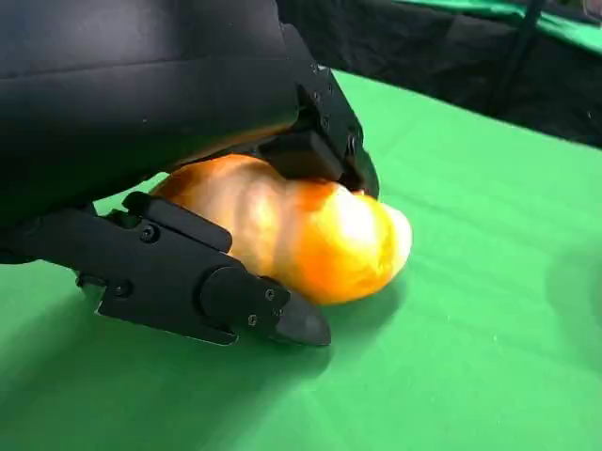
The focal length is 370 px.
The straight-line distance between the bread near (315, 235) and the spot at (534, 72) is 0.803 m.
Measured from the camera, the closer of the spot at (81, 238) and the bread near (315, 235) is the spot at (81, 238).
The camera is separated from the spot at (460, 220) by 0.239 m.
The spot at (497, 13) has a depth from the camera of 0.724 m.
Measured point to point, the spot at (276, 78) and the spot at (39, 271) are 0.133 m apart.
The distance from the camera to the spot at (534, 72) exceeds that to the spot at (39, 271) by 0.569 m.
The z-distance from the camera to the spot at (276, 78) is 0.084 m.
